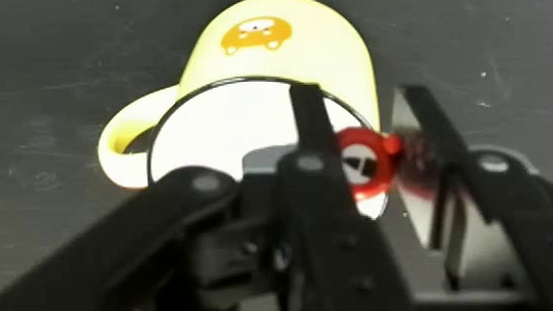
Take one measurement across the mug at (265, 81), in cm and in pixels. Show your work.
Physical span ≈ 12.6 cm
Endpoints: (97, 149), (363, 42)
Span in pixels = √((363 − 97)² + (149 − 42)²) = 287 px
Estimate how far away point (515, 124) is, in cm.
35.9
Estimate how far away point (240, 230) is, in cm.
11.8
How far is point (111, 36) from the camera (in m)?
0.36
